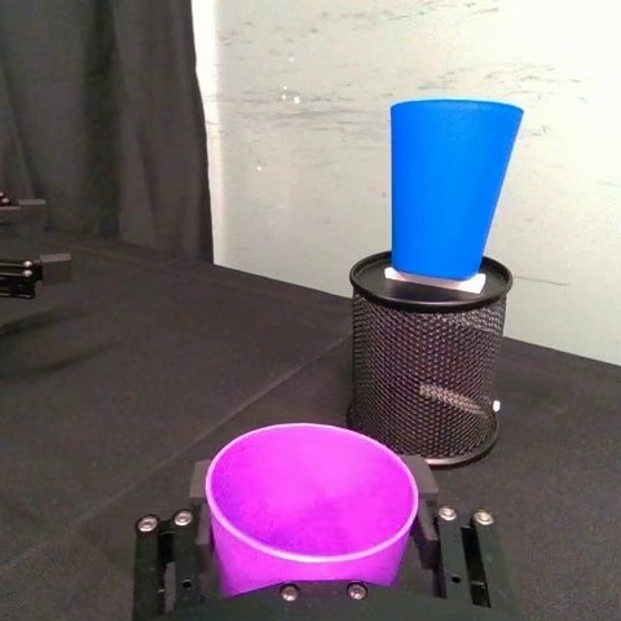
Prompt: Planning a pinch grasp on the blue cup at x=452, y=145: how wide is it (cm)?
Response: 5.0 cm

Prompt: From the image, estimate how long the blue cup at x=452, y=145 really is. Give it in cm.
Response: 8.3 cm

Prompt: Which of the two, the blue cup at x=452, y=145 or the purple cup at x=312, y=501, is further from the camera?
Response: the blue cup

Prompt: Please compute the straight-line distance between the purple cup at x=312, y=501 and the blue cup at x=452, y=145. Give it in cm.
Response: 16.6 cm

